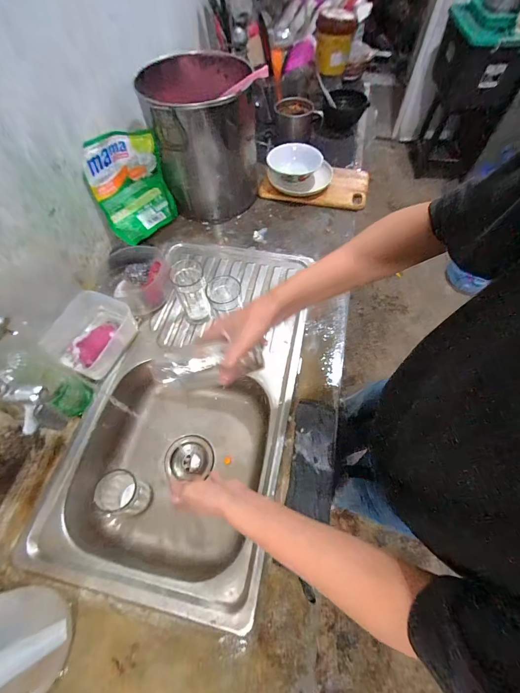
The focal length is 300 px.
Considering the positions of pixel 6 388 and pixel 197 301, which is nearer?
pixel 6 388

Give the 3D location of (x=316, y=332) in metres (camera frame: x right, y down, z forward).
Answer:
(0.128, -0.031, 0.667)

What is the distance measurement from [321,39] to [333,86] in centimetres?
16.8

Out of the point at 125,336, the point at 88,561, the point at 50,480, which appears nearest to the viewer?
the point at 88,561

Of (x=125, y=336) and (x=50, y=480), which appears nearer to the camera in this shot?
(x=50, y=480)

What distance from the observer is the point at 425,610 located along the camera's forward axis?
0.898 feet

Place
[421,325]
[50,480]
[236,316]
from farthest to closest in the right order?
[421,325] > [50,480] > [236,316]

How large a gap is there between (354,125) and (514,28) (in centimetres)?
147.3

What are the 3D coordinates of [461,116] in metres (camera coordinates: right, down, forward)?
(1.312, -1.505, 1.945)

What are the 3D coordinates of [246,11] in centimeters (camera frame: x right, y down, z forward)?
(-4.5, -111.8, 99.4)

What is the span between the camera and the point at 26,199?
53.3cm

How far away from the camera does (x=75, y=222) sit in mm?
631

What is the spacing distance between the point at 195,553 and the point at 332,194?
960mm

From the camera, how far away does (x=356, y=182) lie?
0.908 meters

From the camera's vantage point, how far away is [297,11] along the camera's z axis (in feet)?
4.329

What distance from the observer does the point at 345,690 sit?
98.2cm

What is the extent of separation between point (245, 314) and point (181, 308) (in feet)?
1.139

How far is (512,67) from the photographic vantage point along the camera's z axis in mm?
1651

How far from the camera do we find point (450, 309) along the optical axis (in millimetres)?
1667

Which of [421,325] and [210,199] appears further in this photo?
[421,325]

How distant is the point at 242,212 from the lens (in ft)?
2.822

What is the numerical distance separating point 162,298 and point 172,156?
0.375m

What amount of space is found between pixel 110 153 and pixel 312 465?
0.794 m
